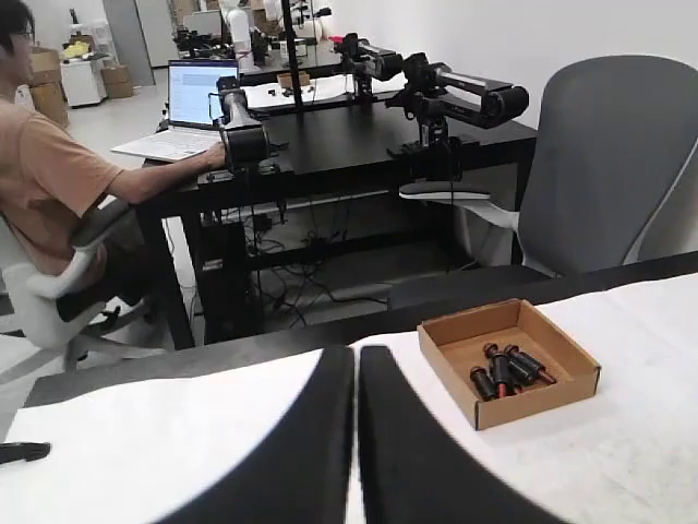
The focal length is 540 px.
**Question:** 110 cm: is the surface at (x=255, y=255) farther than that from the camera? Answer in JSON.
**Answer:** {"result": true}

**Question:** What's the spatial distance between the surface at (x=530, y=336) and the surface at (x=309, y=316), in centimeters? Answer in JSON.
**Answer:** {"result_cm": 146.2}

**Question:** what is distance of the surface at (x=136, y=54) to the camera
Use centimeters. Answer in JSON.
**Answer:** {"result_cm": 671.2}

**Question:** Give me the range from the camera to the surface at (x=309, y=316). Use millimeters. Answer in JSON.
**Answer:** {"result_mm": 2104}

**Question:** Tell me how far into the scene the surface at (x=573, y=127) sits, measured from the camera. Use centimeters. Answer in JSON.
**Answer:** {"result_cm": 125.1}

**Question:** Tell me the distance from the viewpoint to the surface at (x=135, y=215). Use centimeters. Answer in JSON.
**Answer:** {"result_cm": 142.7}

